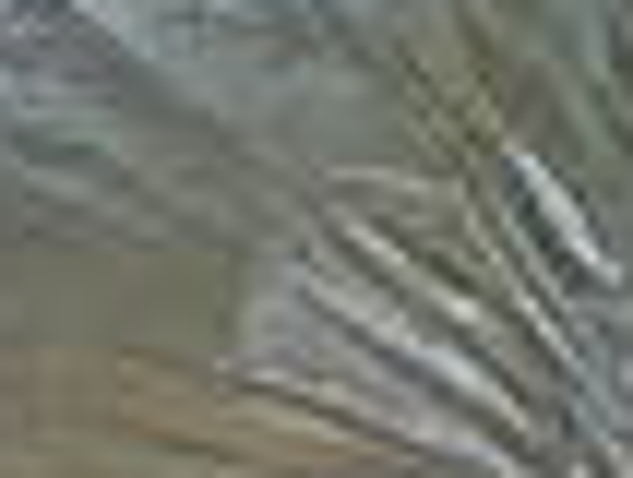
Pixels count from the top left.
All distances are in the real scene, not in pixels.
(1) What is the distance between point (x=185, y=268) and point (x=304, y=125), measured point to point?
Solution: roughly 2.8 centimetres
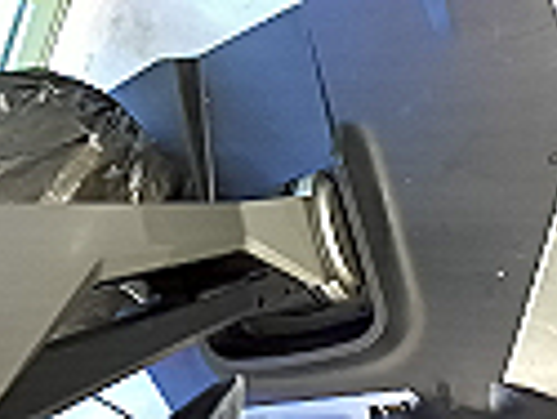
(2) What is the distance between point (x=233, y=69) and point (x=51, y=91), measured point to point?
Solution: roughly 21.1 centimetres
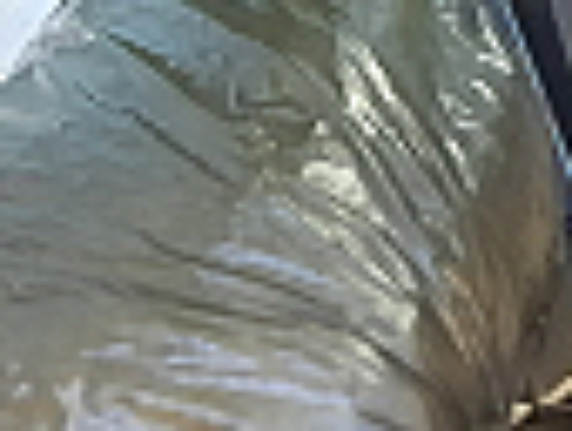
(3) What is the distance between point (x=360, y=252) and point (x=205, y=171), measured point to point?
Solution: roughly 4.4 centimetres
